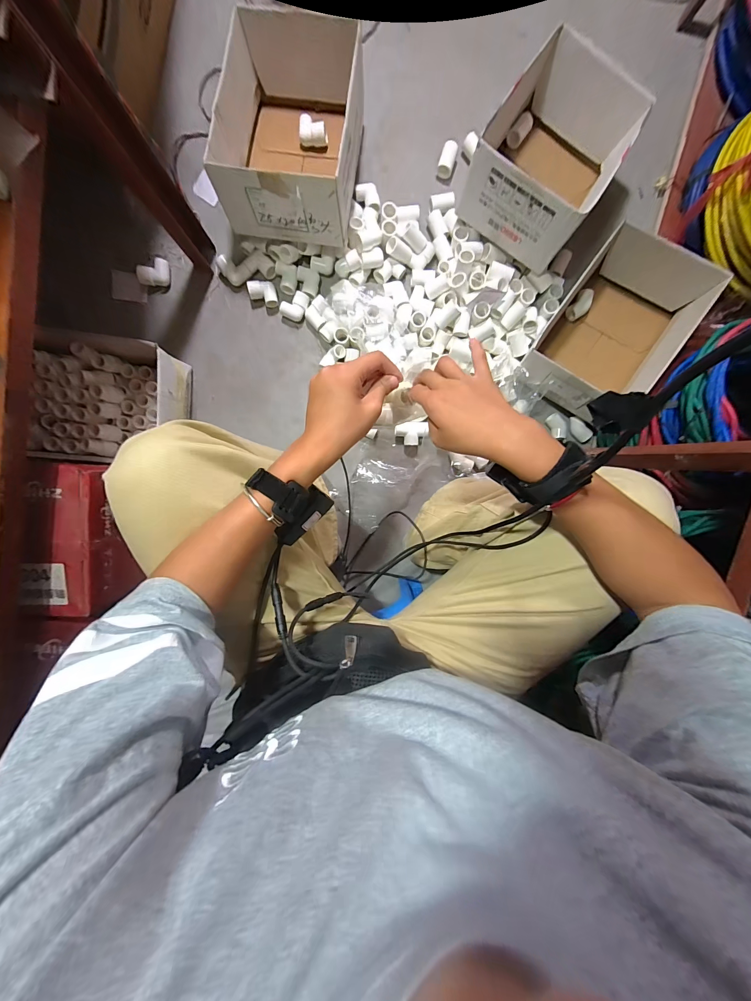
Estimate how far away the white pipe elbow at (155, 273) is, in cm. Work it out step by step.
Opposite edges: (135, 273), (170, 273)
Physical size ≈ 7.2 cm
Size in pixels = 170 − 135 = 35 px
Focal length ≈ 320 px
Depth = focal length × physical size / size in pixels = 320 × 7.2 / 35 = 65.8 cm
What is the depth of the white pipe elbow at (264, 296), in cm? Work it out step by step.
Opposite edges: (248, 294), (277, 294)
Physical size ≈ 6.1 cm
Size in pixels = 277 − 248 = 29 px
Depth = focal length × physical size / size in pixels = 320 × 6.1 / 29 = 67.3 cm
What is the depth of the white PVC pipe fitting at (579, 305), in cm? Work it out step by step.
Opposite edges: (593, 289), (568, 321)
Physical size ≈ 8.7 cm
Size in pixels = √((593 − 568)² + (321 − 289)²) = 41 px
Depth = focal length × physical size / size in pixels = 320 × 8.7 / 41 = 67.9 cm
